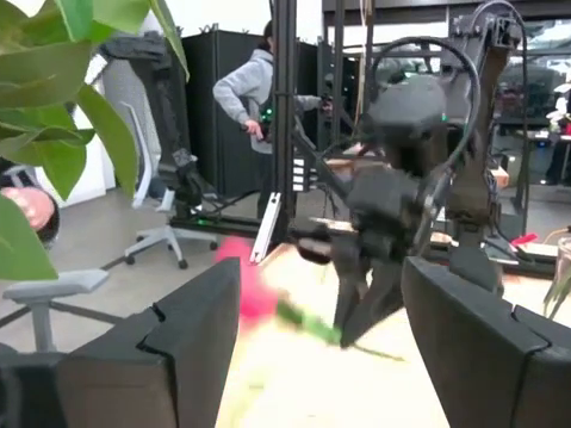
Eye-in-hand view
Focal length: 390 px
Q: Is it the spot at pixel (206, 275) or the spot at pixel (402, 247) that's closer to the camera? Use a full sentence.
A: Of the spot at pixel (206, 275) and the spot at pixel (402, 247), the one in front from the camera's view is the spot at pixel (206, 275).
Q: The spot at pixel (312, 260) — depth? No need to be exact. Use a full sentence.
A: From the look of it, the spot at pixel (312, 260) is 0.40 m from the camera.
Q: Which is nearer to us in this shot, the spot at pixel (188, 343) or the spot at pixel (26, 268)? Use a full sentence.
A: Weighing the spot at pixel (188, 343) against the spot at pixel (26, 268) for camera distance, the nearer is the spot at pixel (188, 343).
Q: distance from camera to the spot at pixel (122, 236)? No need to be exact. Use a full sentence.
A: From where the picture was taken, the spot at pixel (122, 236) is about 3.19 m away.
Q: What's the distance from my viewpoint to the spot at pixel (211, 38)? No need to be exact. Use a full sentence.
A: The camera sees the spot at pixel (211, 38) at a depth of 3.54 m.
